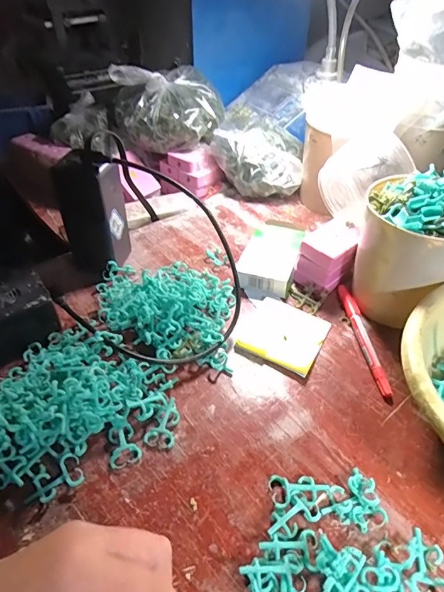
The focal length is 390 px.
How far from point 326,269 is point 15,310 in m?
0.303

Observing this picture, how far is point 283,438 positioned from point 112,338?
0.170m

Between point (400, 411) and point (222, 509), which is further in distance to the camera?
point (400, 411)

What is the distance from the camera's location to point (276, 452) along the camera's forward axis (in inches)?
12.12

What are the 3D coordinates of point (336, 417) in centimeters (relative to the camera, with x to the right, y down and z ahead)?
(9.7, 10.3, 33.1)

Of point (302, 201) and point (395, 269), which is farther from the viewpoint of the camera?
point (302, 201)

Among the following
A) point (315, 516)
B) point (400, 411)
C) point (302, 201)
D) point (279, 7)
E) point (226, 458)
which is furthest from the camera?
point (279, 7)

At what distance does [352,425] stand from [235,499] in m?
0.116

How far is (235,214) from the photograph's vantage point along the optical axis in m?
0.561

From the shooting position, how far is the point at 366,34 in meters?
0.876

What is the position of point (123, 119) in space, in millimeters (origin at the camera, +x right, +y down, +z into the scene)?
(-147, -265, 584)

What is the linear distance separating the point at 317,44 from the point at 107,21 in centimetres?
37.6

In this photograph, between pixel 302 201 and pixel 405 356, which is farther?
pixel 302 201

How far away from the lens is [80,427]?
301mm

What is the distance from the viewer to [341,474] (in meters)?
0.297

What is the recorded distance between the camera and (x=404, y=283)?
36.4 cm

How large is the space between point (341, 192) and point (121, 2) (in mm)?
528

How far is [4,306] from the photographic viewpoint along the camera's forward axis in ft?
1.163

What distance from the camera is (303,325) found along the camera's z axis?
40.6 cm

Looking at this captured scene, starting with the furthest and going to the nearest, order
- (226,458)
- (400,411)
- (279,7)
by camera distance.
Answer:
1. (279,7)
2. (400,411)
3. (226,458)

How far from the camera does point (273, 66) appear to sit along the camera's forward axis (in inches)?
28.00

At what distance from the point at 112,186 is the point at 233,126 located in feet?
0.802

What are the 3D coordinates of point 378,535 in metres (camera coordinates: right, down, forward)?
(0.106, 0.163, 0.265)
